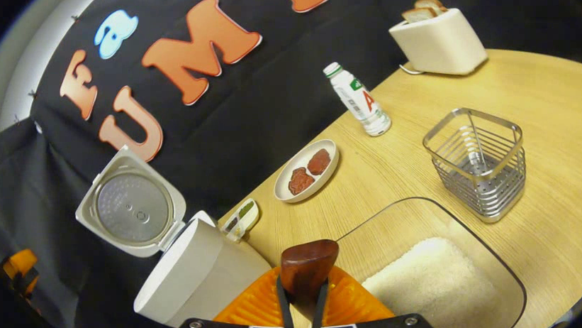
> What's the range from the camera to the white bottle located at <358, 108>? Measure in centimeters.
42.5cm
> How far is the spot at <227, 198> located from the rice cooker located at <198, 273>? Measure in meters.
0.668m
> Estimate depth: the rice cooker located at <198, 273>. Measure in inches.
9.5in
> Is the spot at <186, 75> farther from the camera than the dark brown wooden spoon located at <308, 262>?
yes
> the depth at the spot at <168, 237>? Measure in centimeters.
46.0cm
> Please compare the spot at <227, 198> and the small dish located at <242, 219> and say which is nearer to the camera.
the small dish located at <242, 219>
